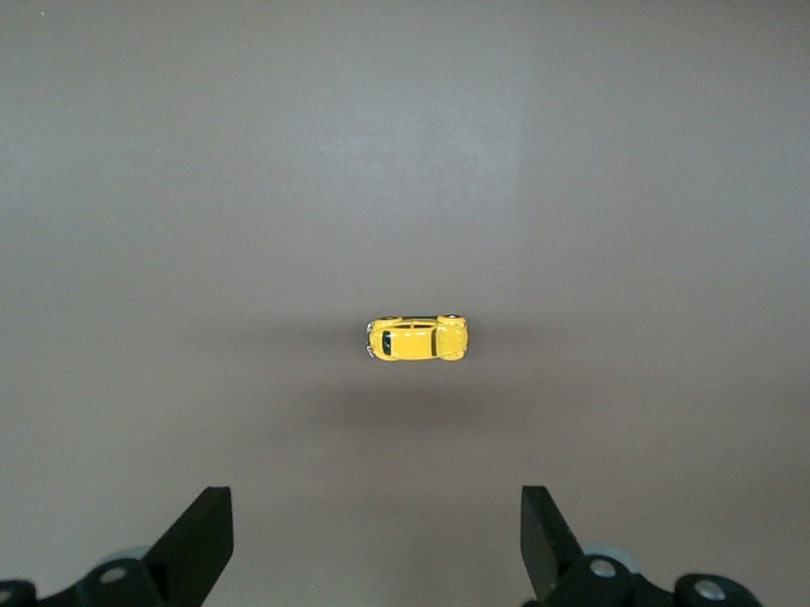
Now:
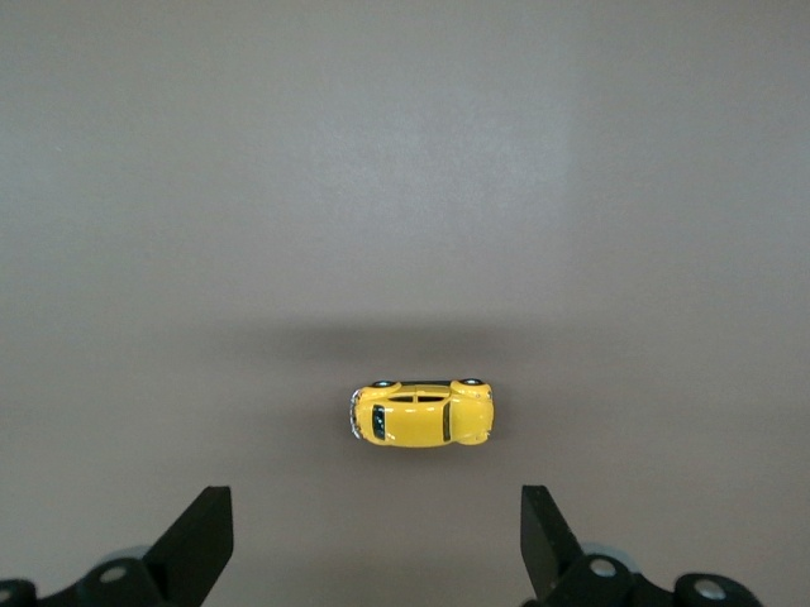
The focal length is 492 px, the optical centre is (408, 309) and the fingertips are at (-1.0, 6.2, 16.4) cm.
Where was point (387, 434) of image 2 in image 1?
[393, 352]
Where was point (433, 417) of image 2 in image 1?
[424, 339]
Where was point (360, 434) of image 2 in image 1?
[373, 354]
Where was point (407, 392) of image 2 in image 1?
[406, 322]
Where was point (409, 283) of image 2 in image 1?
[407, 246]
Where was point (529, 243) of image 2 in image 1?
[493, 217]
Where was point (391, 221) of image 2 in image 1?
[391, 203]
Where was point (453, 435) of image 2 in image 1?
[439, 352]
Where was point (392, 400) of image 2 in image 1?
[396, 327]
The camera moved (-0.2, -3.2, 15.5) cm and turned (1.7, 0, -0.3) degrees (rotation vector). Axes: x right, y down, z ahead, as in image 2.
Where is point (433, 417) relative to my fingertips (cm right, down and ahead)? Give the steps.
Same point in image 1: (424, 339)
Lens distortion: small
With the camera's turn undone = (424, 339) rotated by (-1.7, 0, 0.3) degrees = (424, 354)
Disparity in y = 354 − 417 = -63 px
Pixels from centre = 354 − 309 = 45 px
Depth = (focal length × move down − pixels from centre × move ahead) / disparity = (492 × (-3.2) − 45 × 15.5) / (-63) = (-1574.4 − 697.5) / (-63) = -2271.9 / (-63) = 36.1 cm
Right of the camera = (x − centre x) × depth / focal length = (433 − 408) × 36.1 / 492 = 1.8 cm
Down from the camera = (y − centre y) × depth / focal length = (417 − 309) × 36.1 / 492 = 7.9 cm
Offset = (right, down, depth) − fingertips = (1.8, 7.9, 36.1) − (-1.0, 6.2, 16.4) = (2.8, 1.7, 19.7) cm
Would the fingertips close on that exact spot? no
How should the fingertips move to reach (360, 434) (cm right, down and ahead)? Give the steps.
Same point in image 1: (373, 354)
Lens distortion: small
With the camera's turn undone = (373, 354) rotated by (-1.7, 0, 0.3) degrees = (373, 369)
Disparity in y = 369 − 434 = -65 px
Pixels from centre = 369 − 309 = 60 px
Depth = (focal length × move down − pixels from centre × move ahead) / disparity = (492 × (-3.2) − 60 × 15.5) / (-65) = (-1574.4 − 930) / (-65) = -2504.4 / (-65) = 38.5 cm
Right of the camera = (x − centre x) × depth / focal length = (360 − 408) × 38.5 / 492 = -3.8 cm
Down from the camera = (y − centre y) × depth / focal length = (434 − 309) × 38.5 / 492 = 9.8 cm
Offset = (right, down, depth) − fingertips = (-3.8, 9.8, 38.5) − (-1.0, 6.2, 16.4) = (-2.8, 3.6, 22.1) cm
Would the fingertips close on that exact spot? no
